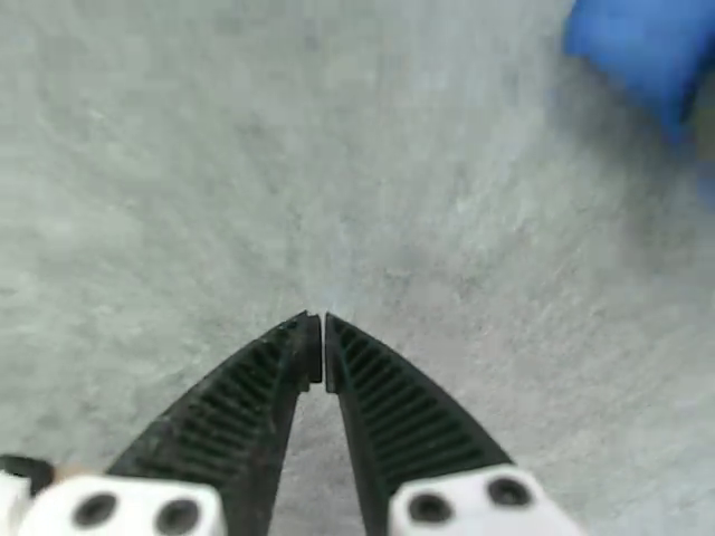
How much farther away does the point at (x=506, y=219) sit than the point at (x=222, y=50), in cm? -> approximately 2.5 cm
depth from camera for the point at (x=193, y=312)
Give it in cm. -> approximately 14.7 cm
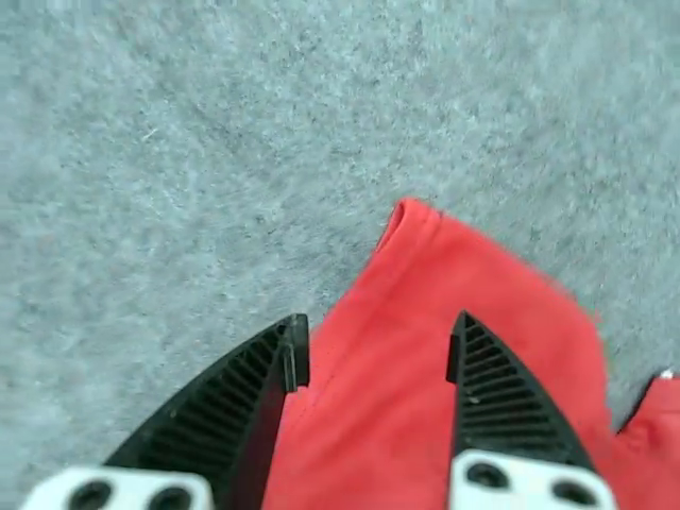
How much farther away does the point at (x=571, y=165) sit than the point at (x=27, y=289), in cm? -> approximately 3.5 cm
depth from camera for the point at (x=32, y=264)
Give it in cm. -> approximately 17.5 cm
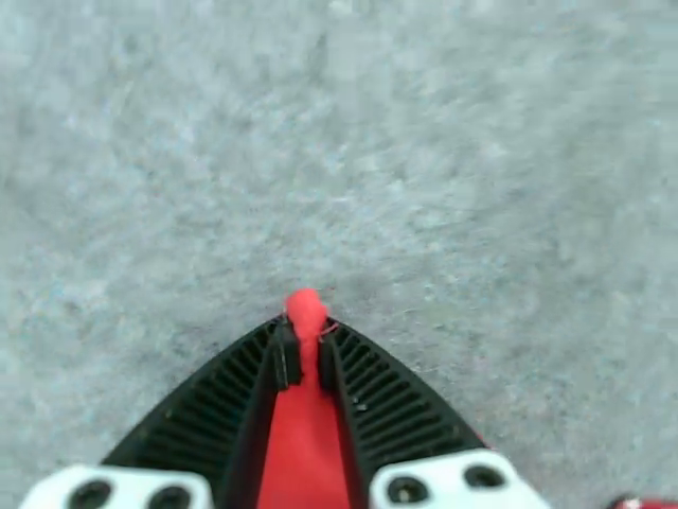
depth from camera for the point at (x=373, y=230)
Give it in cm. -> approximately 13.7 cm
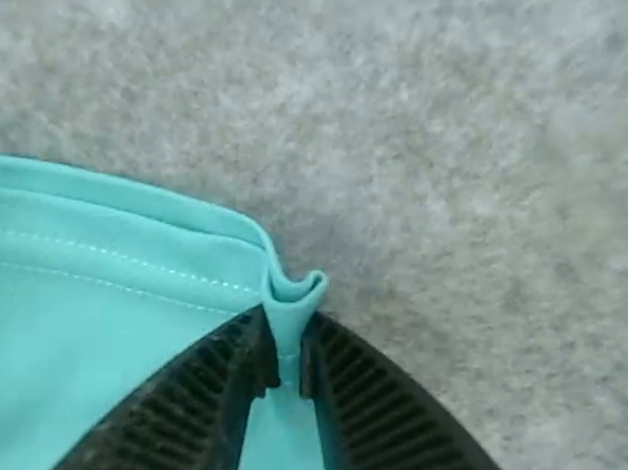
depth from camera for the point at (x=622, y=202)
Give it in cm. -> approximately 12.5 cm
